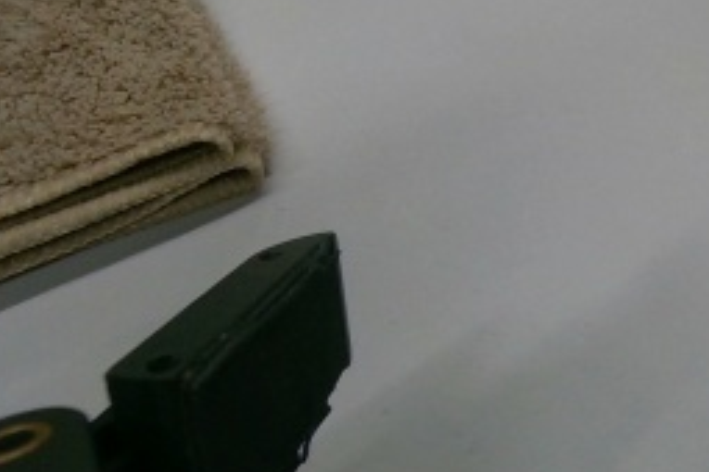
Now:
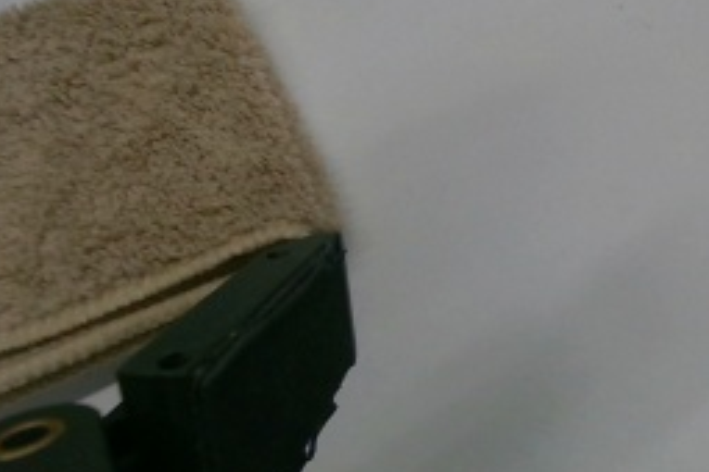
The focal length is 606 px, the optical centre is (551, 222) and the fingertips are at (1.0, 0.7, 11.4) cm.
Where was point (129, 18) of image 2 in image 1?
out of view
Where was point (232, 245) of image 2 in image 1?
[139, 148]
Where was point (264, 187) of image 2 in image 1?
[178, 93]
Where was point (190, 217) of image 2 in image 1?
[91, 124]
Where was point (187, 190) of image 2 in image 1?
[89, 98]
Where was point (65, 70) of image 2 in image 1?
out of view
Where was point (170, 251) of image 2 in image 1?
[66, 156]
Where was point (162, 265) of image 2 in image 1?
[56, 171]
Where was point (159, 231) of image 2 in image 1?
[54, 138]
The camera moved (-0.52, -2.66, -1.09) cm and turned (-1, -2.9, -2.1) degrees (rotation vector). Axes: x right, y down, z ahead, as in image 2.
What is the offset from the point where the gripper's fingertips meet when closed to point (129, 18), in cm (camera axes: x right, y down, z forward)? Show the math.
In image 1: out of view, so can't triangulate
Depth by eye ≈ 18.5 cm
Right of the camera ≈ -13.1 cm
Down from the camera ≈ -6.3 cm
Offset = (right, down, depth) - fingertips = (-13.1, -6.3, 18.5) - (1.0, 0.7, 11.4) = (-14.1, -7.0, 7.1) cm
Between the fingers? no
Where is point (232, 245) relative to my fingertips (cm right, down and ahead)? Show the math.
In image 1: (139, 148)
Lens distortion: small
Corrected for the turn = (139, 148) rotated by (1, 2.9, 2.1) degrees = (185, 126)
Shift in y = 126 - 245 = -119 px
Pixels from centre = 126 - 222 = -96 px
Depth = (focal length × move down - pixels from centre × move ahead) / shift = (606 × (-2.66) - (-96) × (-1.09)) / (-119) = (-1611.96 - 104.64) / (-119) = -1716.6 / (-119) = 14.4 cm
Right of the camera = (x - centre x) × depth / focal length = (232 - 551) × 14.4 / 606 = -7.6 cm
Down from the camera = (y - centre y) × depth / focal length = (245 - 222) × 14.4 / 606 = 0.5 cm
Offset = (right, down, depth) - fingertips = (-7.6, 0.5, 14.4) - (1.0, 0.7, 11.4) = (-8.6, -0.2, 3.0) cm
Between the fingers? no
